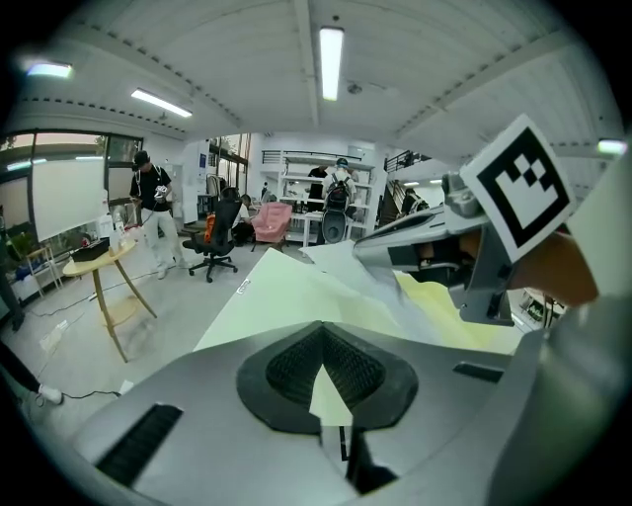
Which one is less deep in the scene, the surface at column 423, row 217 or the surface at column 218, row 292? The surface at column 423, row 217.
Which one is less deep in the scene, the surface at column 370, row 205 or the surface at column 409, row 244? The surface at column 409, row 244.
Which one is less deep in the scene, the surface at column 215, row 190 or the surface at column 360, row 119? The surface at column 360, row 119.
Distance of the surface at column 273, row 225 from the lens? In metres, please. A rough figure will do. 2.7 m.
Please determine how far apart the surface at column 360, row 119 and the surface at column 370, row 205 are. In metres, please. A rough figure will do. 1.9 m.
